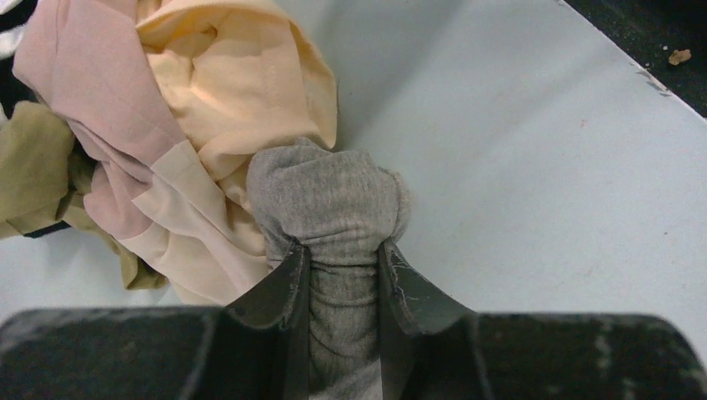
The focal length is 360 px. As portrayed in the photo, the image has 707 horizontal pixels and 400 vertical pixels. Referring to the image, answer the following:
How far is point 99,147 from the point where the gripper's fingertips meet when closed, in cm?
12.4

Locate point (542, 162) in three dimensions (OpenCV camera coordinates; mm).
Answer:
(54, -11, 103)

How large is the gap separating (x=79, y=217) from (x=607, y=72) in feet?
0.849

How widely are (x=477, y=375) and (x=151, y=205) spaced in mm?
149

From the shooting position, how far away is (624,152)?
94mm

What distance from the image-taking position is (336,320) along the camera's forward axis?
0.117 m

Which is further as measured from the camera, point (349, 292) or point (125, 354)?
point (349, 292)

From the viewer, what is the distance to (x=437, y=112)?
116mm

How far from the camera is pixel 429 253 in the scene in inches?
4.81

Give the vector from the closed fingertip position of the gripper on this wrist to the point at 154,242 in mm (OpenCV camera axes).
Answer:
(-93, 1, 19)

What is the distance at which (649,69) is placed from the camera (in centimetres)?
9.1

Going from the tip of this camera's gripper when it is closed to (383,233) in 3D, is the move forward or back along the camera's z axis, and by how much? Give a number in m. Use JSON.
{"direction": "back", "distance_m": 0.027}

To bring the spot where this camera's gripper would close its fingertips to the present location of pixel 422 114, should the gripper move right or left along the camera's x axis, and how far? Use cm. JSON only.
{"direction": "right", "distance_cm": 2.3}

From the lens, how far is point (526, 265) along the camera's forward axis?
0.108 metres

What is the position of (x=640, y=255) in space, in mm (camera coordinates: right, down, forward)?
(76, 15, 95)

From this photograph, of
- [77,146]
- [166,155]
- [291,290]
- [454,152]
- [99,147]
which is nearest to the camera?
[291,290]

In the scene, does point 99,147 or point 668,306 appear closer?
point 668,306

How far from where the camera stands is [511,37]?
0.103 m

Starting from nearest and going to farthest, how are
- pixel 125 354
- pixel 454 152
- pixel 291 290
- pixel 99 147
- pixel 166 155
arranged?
pixel 125 354, pixel 291 290, pixel 454 152, pixel 166 155, pixel 99 147

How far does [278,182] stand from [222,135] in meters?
0.033

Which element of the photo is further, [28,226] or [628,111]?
[28,226]

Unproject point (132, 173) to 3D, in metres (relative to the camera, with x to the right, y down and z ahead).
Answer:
(-0.096, -0.012, 0.153)

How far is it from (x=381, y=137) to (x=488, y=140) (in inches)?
1.40

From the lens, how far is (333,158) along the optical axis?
121 millimetres

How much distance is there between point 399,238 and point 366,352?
4.0cm

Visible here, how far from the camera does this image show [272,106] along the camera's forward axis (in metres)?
0.133

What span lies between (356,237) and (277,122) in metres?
0.052
